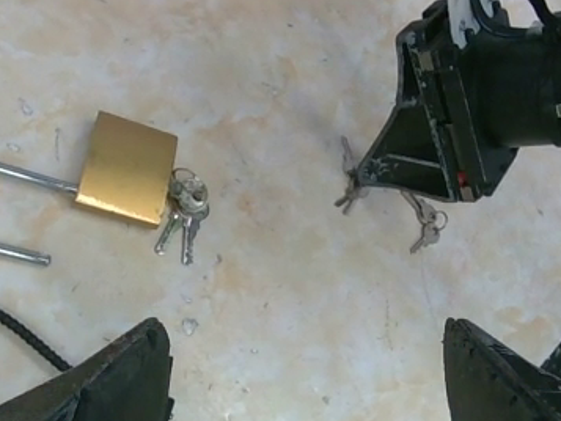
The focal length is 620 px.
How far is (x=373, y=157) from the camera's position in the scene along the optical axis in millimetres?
391

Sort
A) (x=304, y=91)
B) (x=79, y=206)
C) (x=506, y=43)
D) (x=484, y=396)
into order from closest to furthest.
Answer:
(x=484, y=396)
(x=506, y=43)
(x=79, y=206)
(x=304, y=91)

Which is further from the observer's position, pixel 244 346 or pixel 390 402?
pixel 390 402

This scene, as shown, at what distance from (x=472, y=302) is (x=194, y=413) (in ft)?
0.710

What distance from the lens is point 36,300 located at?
11.75 inches

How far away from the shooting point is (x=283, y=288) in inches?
14.24

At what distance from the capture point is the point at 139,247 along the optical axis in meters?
0.332

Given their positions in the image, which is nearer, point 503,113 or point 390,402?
point 503,113

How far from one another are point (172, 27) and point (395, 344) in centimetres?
24.5

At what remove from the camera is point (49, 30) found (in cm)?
36.0

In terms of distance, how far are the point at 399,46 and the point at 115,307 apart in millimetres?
196

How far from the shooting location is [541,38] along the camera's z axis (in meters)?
0.293

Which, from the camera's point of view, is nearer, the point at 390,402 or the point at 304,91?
the point at 390,402

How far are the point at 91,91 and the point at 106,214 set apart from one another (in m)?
0.078

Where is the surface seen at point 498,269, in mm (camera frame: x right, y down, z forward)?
(163, 44, 449)

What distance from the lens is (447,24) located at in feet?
1.011

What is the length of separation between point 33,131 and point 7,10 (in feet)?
0.247

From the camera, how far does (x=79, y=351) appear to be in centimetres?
29.8

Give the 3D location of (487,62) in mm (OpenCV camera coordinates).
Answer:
(102, -73, 304)

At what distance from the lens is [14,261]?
0.301 meters

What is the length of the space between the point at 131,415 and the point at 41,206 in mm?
226

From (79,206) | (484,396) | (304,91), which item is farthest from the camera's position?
(304,91)

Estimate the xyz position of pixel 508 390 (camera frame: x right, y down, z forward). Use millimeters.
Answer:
(37, 30, 97)
